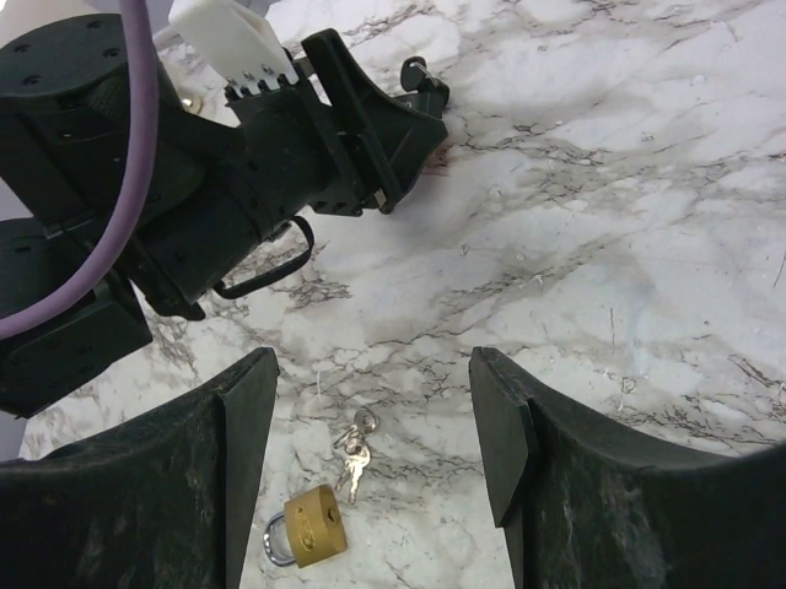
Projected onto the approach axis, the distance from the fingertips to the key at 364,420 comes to 3.0 inches.
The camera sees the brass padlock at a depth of 13.6 inches.
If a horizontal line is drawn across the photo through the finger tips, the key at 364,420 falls below it.
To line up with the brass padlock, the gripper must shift left.
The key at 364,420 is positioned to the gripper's left.
